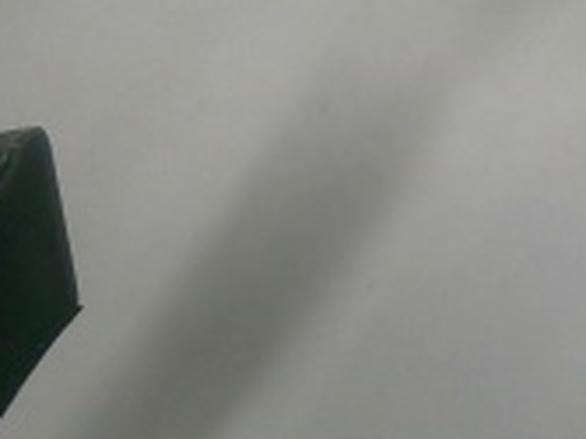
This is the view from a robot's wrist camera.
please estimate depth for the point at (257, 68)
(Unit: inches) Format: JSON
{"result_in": 6.0}
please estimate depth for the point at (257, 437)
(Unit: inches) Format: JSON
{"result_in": 6.6}
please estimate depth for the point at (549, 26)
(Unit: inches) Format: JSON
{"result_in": 6.2}
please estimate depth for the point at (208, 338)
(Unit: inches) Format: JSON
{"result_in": 6.4}
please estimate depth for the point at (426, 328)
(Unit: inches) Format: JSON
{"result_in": 6.6}
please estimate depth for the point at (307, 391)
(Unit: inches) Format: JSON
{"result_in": 6.6}
